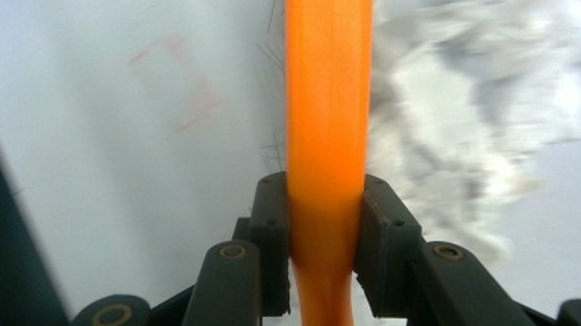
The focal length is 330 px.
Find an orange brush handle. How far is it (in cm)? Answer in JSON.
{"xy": [328, 23], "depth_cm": 7.9}
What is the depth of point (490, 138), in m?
0.153
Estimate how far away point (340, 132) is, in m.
0.085
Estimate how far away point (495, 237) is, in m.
0.155
